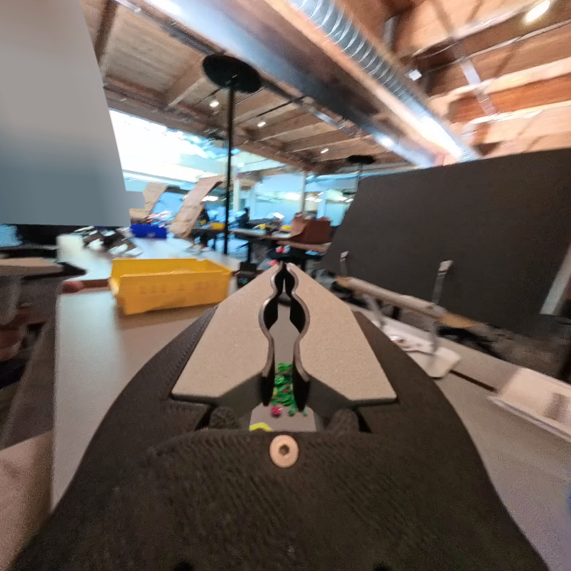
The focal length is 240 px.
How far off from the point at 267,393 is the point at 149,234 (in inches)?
90.75

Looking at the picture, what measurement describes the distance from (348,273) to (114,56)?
6240mm

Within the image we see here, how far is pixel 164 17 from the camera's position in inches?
113.71

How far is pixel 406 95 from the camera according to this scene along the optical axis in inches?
121.93

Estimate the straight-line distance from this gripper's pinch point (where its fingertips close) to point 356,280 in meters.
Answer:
0.43

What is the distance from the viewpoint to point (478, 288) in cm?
38.2

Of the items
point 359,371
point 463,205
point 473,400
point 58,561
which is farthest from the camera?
point 463,205

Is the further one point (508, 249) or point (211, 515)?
point (508, 249)

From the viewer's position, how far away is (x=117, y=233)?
121.5 centimetres

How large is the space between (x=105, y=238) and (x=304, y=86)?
273.9cm

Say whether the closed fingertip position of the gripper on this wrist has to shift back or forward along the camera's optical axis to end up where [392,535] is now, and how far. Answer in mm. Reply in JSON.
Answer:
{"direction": "back", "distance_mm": 113}

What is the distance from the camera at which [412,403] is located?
6.3 cm

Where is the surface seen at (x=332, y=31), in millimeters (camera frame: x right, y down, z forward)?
(421, -2258, 2129)

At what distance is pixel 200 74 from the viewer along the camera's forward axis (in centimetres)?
410.3

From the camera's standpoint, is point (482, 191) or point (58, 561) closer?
point (58, 561)

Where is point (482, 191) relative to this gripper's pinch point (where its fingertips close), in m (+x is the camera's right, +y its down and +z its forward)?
(0.350, -0.152, 0.272)

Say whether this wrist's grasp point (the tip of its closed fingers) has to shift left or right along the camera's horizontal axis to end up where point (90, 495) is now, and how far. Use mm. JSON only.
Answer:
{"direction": "left", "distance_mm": 38}

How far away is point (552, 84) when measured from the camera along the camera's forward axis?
3632 mm

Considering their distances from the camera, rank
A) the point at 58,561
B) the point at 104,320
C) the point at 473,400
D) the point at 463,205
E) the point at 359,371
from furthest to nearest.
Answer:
1. the point at 104,320
2. the point at 463,205
3. the point at 473,400
4. the point at 359,371
5. the point at 58,561

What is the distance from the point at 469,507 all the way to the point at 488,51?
524.2cm

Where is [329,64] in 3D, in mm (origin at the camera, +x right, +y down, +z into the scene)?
(515, -2558, 2775)

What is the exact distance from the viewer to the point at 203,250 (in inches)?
62.07

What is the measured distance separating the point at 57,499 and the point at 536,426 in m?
0.60

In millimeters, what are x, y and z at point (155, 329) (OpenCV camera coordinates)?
(-286, 96, 529)

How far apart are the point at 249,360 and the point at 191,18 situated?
112.35 inches

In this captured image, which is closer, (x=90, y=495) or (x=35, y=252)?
(x=90, y=495)

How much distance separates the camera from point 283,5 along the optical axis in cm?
204.1
